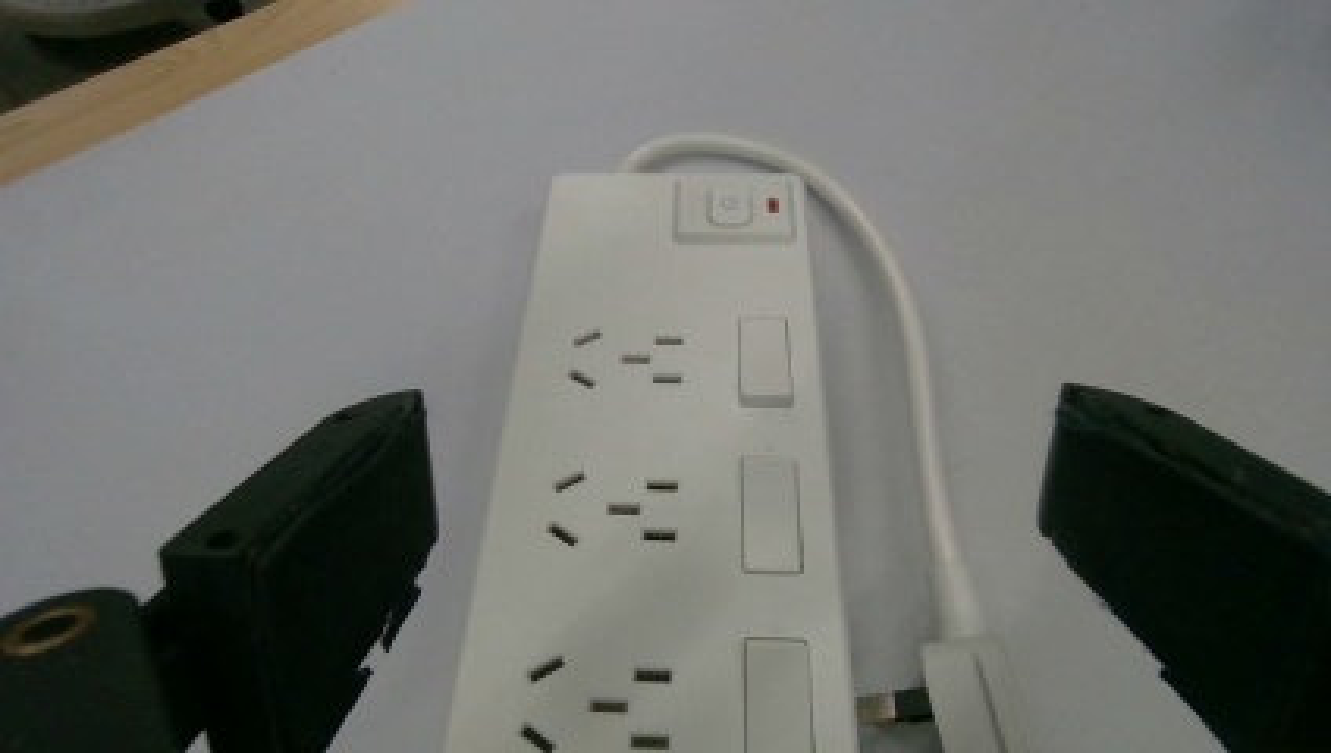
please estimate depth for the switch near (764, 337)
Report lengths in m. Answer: Looks like 0.193 metres.
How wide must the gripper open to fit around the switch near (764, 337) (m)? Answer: Around 0.014 metres, I'd say.
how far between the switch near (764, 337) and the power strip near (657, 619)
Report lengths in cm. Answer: Around 8.2 centimetres, point to point.
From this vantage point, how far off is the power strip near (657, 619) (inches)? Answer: 6.0 inches from the camera.
